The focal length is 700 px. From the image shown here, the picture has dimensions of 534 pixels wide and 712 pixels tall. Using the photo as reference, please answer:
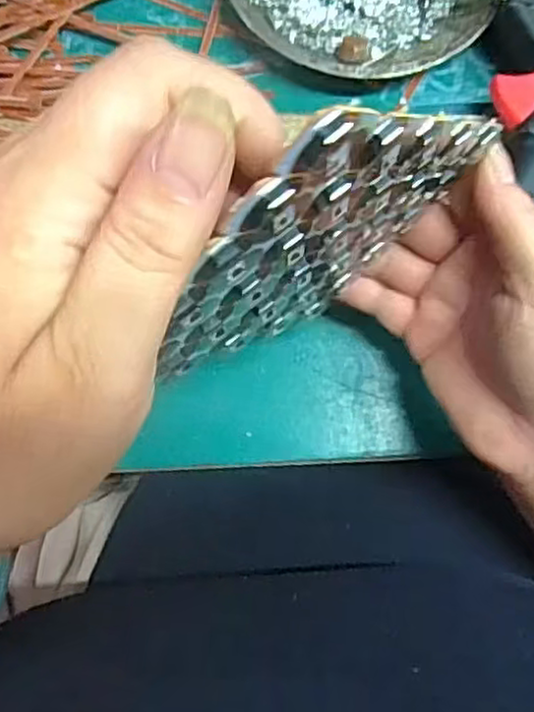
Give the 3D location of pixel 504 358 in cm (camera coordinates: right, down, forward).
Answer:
(8.3, 0.1, 24.3)

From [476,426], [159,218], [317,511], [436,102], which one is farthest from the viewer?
[436,102]

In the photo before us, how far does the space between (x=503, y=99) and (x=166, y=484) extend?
0.234 meters

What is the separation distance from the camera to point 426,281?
0.947 ft

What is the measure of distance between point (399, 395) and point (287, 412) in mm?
54

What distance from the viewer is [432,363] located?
11.33 inches

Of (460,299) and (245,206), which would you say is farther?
(460,299)

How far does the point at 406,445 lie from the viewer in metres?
0.329

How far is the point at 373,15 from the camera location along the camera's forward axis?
351 millimetres

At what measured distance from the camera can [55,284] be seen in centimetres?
13.5

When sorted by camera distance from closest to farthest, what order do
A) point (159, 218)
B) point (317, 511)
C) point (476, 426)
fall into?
point (159, 218) → point (476, 426) → point (317, 511)

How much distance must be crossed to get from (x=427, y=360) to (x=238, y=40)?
0.634 ft

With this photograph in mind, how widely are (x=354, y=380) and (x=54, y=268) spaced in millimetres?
218

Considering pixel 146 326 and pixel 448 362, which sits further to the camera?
pixel 448 362

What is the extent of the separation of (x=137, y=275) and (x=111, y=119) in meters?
0.030

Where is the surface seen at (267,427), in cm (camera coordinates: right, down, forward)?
(0.0, 3.4, 33.2)

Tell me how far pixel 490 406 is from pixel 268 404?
11.0cm

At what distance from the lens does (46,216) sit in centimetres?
13.2

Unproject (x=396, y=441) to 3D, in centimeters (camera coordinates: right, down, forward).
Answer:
(6.1, 4.0, 33.0)

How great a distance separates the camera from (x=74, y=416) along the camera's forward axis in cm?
13.5

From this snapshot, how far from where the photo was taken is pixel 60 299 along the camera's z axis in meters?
0.136

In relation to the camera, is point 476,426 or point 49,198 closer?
point 49,198

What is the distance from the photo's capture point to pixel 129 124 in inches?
5.27
